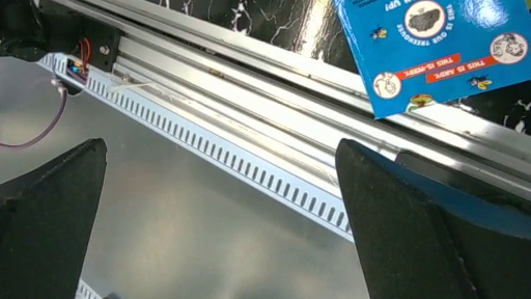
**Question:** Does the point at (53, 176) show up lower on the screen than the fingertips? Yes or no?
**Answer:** Yes.

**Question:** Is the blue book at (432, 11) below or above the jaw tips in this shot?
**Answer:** The blue book at (432, 11) appears above the jaw tips in the shot.

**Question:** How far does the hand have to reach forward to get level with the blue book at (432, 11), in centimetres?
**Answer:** Around 17.2 cm forward.

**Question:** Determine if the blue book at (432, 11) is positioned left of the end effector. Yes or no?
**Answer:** no

